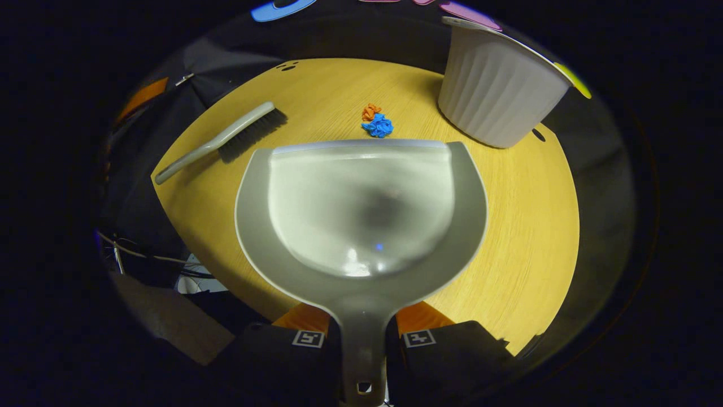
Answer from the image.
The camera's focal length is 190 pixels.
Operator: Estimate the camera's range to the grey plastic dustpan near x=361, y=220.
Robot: approx. 6.3 inches
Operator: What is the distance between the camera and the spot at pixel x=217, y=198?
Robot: approx. 8.9 inches
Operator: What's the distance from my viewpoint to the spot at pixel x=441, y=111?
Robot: approx. 10.6 inches
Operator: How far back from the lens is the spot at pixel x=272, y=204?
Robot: approx. 6.5 inches
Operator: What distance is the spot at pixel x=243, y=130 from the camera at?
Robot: approx. 8.6 inches
